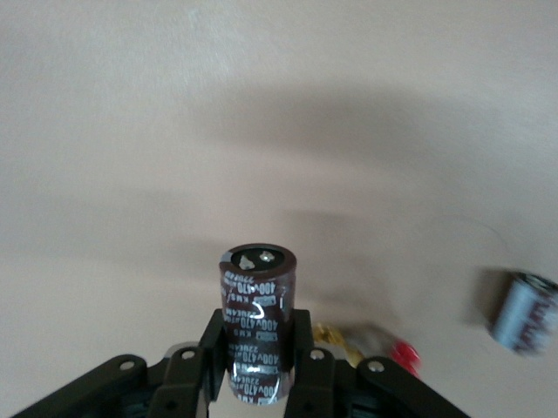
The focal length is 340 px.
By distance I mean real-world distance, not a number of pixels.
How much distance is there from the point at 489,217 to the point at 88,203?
259 mm

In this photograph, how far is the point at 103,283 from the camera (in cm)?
23.6

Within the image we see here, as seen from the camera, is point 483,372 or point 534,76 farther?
point 483,372

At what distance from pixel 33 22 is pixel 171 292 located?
0.587 feet

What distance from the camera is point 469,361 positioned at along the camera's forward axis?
0.833 feet

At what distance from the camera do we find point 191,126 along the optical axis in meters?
0.20

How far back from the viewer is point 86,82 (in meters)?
0.19

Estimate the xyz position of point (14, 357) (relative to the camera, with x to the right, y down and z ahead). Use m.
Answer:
(-0.206, 0.112, 0.259)

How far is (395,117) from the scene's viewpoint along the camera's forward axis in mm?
197

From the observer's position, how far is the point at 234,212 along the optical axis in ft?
0.71

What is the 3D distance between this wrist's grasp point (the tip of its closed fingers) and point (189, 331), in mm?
105

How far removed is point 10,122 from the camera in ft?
0.66

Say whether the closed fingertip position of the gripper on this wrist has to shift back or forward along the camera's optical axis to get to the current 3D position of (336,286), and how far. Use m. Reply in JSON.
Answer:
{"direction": "forward", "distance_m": 0.070}

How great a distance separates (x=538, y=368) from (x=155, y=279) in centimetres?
29.3

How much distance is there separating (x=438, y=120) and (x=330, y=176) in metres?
0.07

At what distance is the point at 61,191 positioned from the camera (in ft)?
0.70

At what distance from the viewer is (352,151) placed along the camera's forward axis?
0.20 metres

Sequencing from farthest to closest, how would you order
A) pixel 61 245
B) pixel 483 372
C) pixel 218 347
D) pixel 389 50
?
pixel 483 372 > pixel 61 245 > pixel 389 50 > pixel 218 347

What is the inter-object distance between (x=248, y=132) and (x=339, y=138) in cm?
5.4

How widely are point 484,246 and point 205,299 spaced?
19.4 cm

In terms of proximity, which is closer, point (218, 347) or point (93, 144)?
point (218, 347)

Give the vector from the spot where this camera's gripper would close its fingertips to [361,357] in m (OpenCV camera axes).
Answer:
(0.065, 0.038, 0.068)

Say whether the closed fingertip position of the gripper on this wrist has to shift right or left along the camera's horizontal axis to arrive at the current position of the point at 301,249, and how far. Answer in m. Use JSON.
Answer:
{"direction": "right", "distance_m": 0.023}

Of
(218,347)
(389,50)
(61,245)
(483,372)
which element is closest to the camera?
(218,347)

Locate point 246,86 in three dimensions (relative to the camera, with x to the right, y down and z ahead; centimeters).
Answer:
(-2.0, -7.2, 19.3)

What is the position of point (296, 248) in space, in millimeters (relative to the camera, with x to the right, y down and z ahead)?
(9, 24, 225)

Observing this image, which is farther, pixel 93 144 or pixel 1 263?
pixel 1 263
